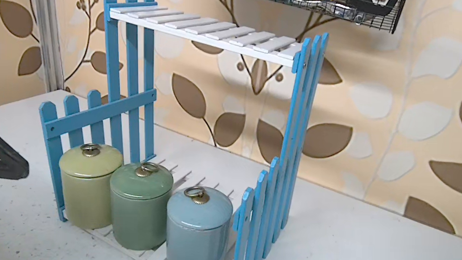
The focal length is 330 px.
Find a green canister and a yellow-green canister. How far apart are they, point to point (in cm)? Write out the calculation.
Green canister: at (142, 183), depth ≈ 42.1 cm
Yellow-green canister: at (89, 162), depth ≈ 44.1 cm
Offset across the image ≈ 7.9 cm
Depth offset = 44.1 - 42.1 = 2.0 cm
Distance = √(offset across the image² + depth offset²) = √(7.9² + 2.0²) = 8.1 cm
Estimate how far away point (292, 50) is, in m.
0.405
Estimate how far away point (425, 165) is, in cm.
62.0
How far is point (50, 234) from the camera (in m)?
0.483
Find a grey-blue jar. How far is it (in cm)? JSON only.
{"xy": [198, 208], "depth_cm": 39.1}
